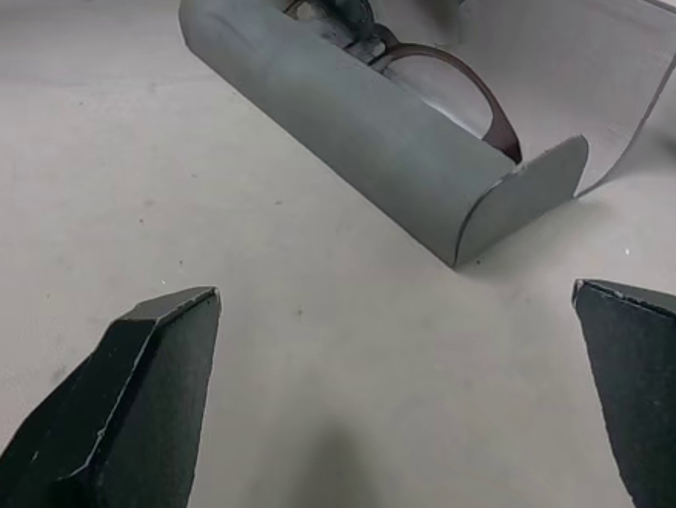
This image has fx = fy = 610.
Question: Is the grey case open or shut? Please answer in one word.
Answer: Open

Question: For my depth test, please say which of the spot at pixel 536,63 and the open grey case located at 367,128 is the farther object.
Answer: the spot at pixel 536,63

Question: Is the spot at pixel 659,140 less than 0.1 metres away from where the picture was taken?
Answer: nope

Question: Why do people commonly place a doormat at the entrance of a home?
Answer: People commonly place a doormat at the entrance so that dirt and moisture can be wiped from shoes before entering.

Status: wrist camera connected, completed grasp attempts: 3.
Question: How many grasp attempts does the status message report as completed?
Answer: The status message reports 3 completed grasp attempts.

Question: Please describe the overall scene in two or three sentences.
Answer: A grey case with its lid raised rests on a pale, slightly speckled surface, and a pair of dark-framed glasses is partly visible inside it. Two dark gripper fingers extend into view from the lower left and lower right. The surface between the fingers is bare.

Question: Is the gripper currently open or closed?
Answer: The gripper is open.

